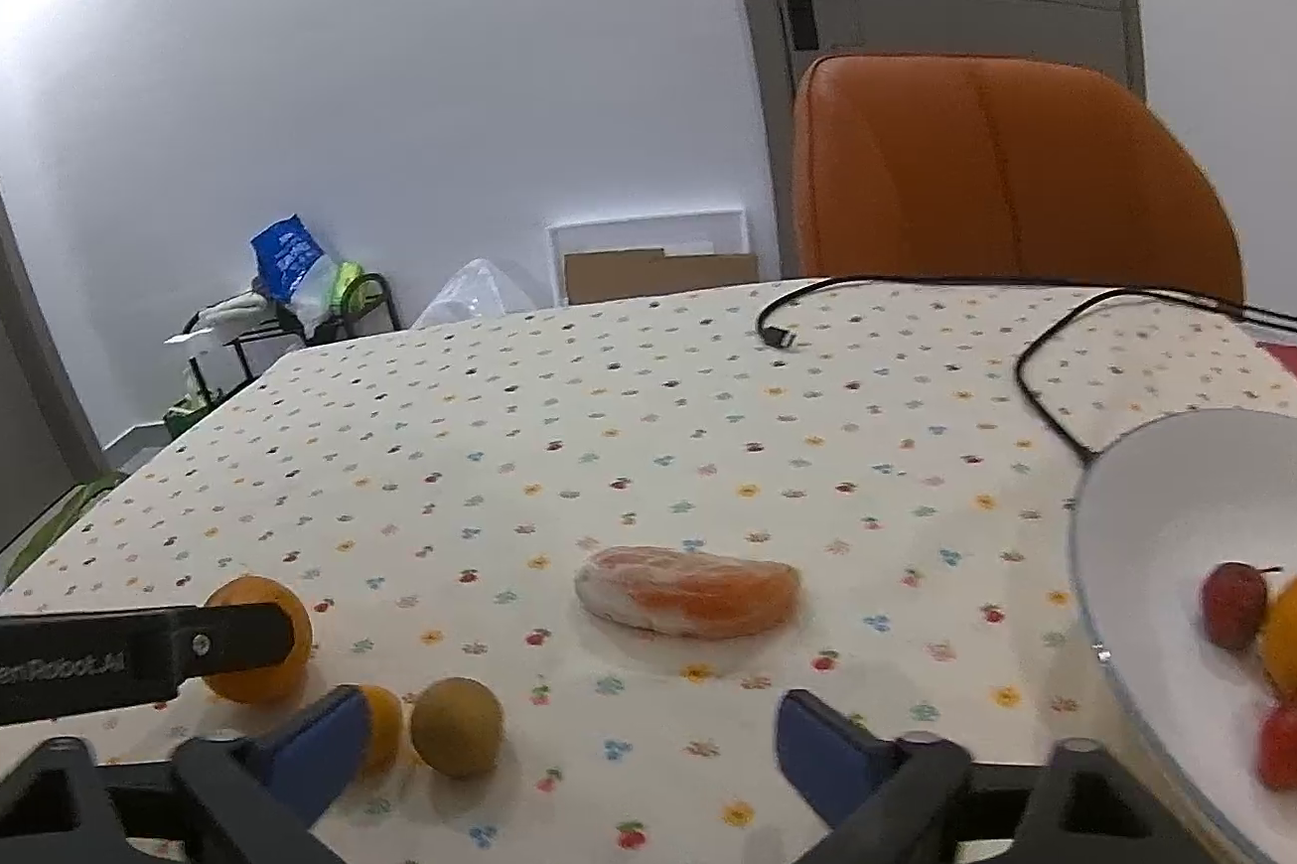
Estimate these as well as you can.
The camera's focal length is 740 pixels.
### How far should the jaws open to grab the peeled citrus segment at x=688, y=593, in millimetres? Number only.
26

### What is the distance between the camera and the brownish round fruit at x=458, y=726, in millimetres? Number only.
183

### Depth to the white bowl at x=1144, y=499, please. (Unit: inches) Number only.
7.1

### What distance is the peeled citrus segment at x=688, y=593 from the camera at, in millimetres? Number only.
210

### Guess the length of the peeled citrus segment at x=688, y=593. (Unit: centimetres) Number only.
6.9

